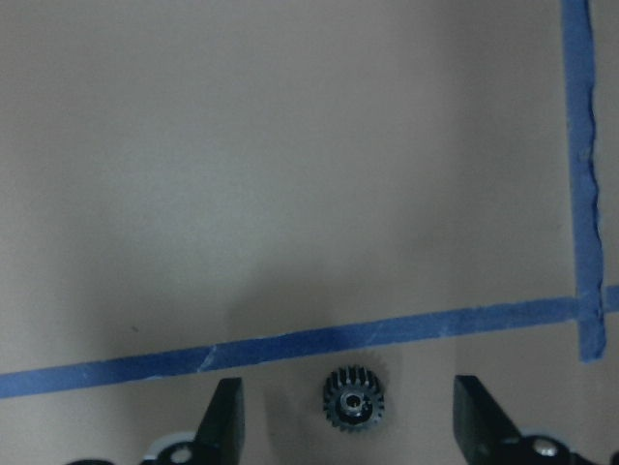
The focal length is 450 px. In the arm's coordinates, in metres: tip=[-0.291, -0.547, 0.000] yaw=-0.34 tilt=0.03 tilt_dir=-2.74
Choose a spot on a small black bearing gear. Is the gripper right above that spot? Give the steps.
Small black bearing gear: pixel (353, 406)
Spot straight below the gripper: (346, 391)
Error right in the picture ≈ 0.002 m
Error up in the picture ≈ -0.007 m
Picture right, in the arm's axes = (cos(yaw), sin(yaw)) = (cos(-0.34), sin(-0.34)) = (0.943, -0.333)
Picture up, in the arm's axes = (-sin(yaw), cos(yaw)) = (0.333, 0.943)
Move = error right × picture right + error up × picture up = 0.002 × (0.943, -0.333) + (-0.007) × (0.333, 0.943) = (0.000, -0.007) m
New position = tip + move = (-0.291, -0.547) + (0.000, -0.007) = (-0.291, -0.554) m
Length of the move = √(0.000² + (-0.007)²) = 0.007 m
Lined up (within 0.02 m)? 0.007 < 0.02, so yes
